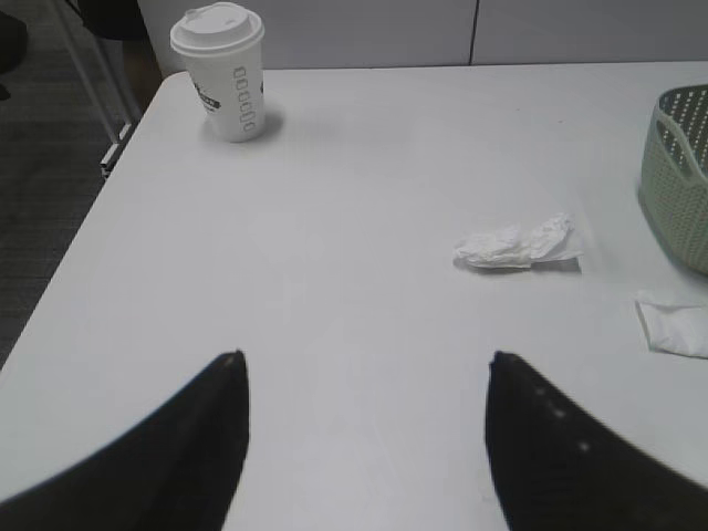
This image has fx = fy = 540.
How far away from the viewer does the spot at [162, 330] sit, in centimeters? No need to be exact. 42 centimeters
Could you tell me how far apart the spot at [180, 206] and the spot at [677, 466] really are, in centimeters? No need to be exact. 45 centimeters
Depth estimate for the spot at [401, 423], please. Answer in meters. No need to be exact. 0.37 meters
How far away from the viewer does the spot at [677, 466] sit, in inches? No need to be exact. 13 inches
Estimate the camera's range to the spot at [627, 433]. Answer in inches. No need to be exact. 14 inches
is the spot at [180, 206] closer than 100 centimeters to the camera yes
